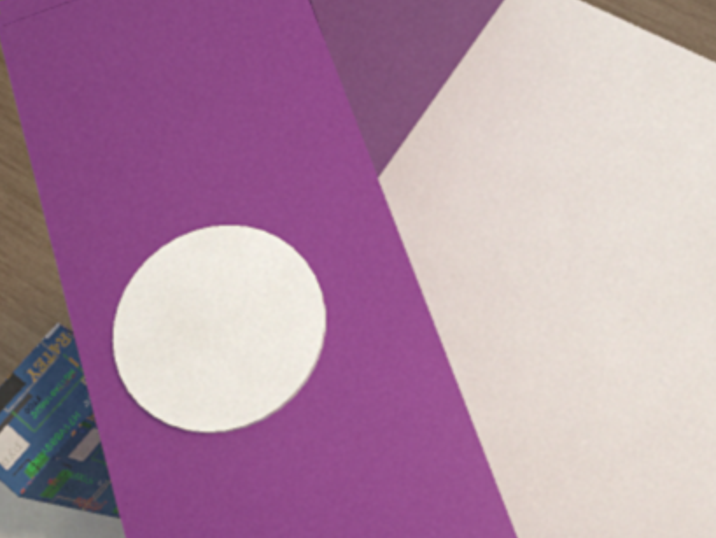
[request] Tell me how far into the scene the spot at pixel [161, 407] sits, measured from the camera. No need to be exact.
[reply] 41 cm
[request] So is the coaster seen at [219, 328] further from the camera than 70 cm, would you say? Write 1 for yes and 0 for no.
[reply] 0
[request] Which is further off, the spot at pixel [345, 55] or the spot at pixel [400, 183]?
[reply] The spot at pixel [400, 183]
